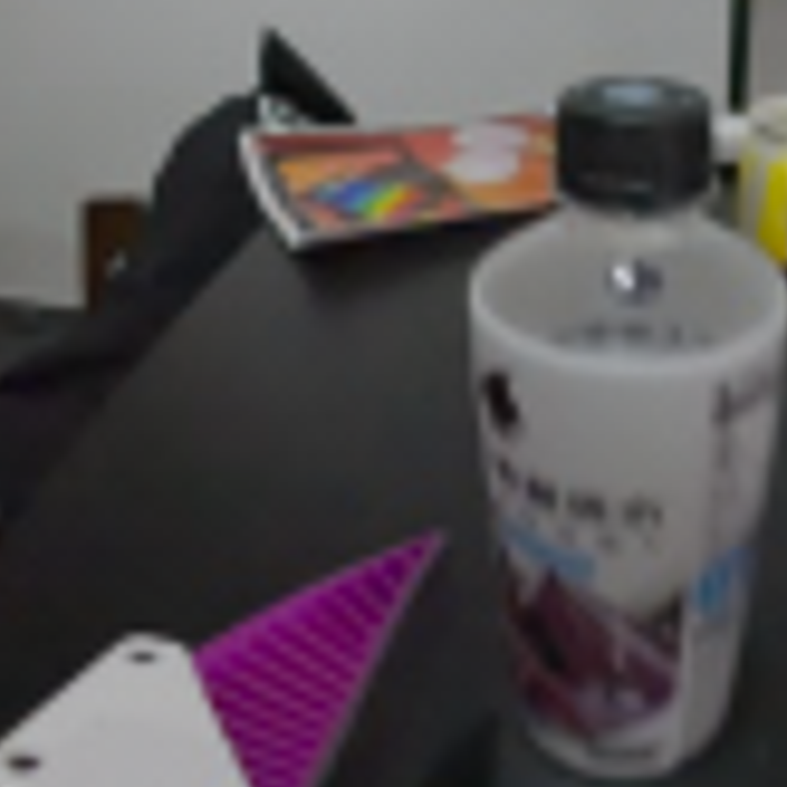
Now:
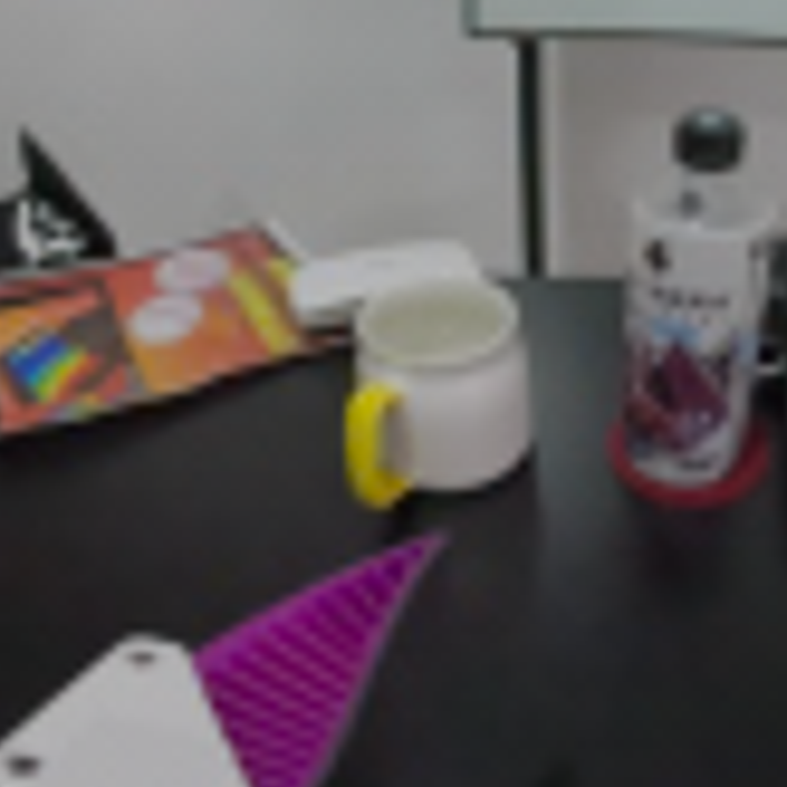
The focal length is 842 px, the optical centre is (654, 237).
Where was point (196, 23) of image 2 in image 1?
out of view
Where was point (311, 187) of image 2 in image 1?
hidden
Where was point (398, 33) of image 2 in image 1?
out of view
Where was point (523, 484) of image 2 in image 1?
out of view
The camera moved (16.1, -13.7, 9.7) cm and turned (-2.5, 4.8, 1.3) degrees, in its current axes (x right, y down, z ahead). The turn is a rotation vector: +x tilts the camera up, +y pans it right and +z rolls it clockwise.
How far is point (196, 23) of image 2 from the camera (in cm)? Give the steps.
In image 1: out of view, so can't triangulate
Depth ≈ 120.4 cm
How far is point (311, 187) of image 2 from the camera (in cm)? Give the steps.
In image 1: hidden, so can't triangulate
Depth ≈ 134.3 cm
